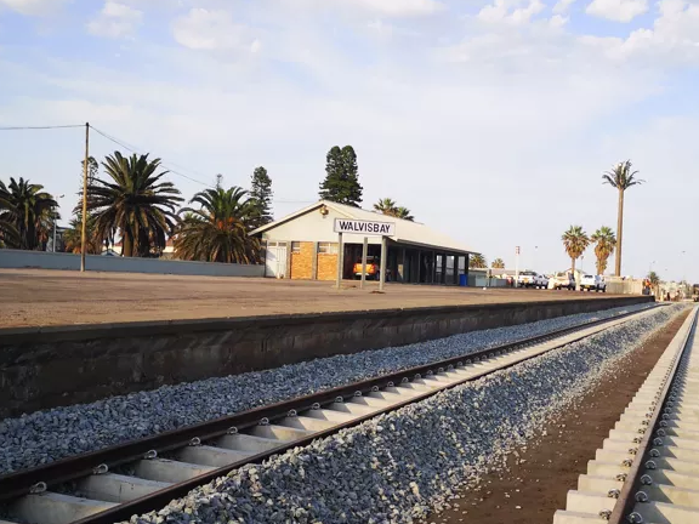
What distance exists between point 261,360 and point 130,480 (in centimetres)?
670

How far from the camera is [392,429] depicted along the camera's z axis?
782 cm

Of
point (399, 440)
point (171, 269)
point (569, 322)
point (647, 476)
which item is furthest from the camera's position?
point (171, 269)

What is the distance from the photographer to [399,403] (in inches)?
373

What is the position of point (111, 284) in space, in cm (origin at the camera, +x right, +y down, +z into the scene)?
(-760, 74, 2459)

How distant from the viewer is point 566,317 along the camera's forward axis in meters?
36.2

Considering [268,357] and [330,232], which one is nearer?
[268,357]

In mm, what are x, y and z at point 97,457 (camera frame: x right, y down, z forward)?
(-2090, 1644, 6379)

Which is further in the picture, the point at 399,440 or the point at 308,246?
the point at 308,246

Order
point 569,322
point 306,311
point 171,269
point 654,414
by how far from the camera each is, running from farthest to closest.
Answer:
point 171,269, point 569,322, point 306,311, point 654,414

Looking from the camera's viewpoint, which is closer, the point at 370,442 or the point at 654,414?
the point at 370,442

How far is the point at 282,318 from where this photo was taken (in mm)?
13144

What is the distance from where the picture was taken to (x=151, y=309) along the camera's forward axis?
1422 centimetres

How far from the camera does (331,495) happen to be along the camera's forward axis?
6.02 m

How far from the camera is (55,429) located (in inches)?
305

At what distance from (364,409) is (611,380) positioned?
728cm

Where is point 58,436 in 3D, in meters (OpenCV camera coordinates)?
(-2.79, 1.69, 7.43)

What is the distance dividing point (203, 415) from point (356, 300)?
13.8m

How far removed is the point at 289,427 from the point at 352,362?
19.5ft

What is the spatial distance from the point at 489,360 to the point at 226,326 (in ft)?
19.8

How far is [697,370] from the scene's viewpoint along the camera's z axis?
1537 cm

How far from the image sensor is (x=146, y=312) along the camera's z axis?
13.5 metres

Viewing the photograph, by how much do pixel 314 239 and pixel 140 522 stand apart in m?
46.4
